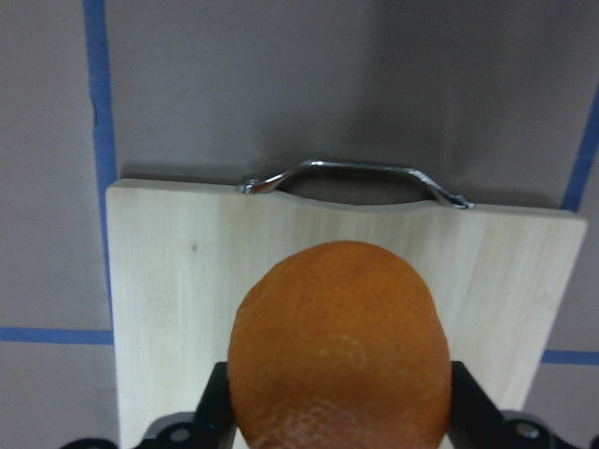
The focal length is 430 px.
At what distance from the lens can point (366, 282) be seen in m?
0.134

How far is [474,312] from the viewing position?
24.0cm

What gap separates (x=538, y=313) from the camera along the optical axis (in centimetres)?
24.3

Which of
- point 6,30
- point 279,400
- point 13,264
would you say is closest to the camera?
point 279,400

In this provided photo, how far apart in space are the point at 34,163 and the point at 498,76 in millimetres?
234

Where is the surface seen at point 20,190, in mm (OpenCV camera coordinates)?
(-146, -19, 224)

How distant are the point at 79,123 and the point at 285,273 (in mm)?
142

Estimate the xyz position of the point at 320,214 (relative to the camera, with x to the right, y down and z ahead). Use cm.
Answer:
(0.9, -0.6, 21.8)

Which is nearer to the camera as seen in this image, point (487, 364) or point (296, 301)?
point (296, 301)

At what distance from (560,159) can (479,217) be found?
53 millimetres

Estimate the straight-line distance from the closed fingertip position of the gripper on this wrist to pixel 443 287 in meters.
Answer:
0.100

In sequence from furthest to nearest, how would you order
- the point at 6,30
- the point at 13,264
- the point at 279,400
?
the point at 13,264
the point at 6,30
the point at 279,400

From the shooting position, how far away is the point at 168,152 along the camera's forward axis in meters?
0.219

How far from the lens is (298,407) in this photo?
117mm

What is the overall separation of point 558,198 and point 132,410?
0.271 m

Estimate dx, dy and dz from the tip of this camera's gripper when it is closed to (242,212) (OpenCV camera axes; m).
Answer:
(-0.042, -0.064, 0.057)

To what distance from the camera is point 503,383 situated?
0.259 metres

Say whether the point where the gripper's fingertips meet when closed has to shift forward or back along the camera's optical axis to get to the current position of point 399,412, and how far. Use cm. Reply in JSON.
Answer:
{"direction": "back", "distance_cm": 4.2}

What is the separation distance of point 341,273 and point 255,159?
0.103m

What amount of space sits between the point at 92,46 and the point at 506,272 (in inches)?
9.27

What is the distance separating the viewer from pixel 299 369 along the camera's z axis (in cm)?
11.9

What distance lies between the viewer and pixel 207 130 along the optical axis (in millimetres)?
215

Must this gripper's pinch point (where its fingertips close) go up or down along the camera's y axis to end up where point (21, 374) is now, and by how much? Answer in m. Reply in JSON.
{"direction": "down", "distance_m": 0.034}

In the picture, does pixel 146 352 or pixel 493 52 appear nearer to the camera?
pixel 493 52

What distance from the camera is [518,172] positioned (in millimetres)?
226

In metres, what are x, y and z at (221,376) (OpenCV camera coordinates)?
(-0.026, 0.049, 0.141)
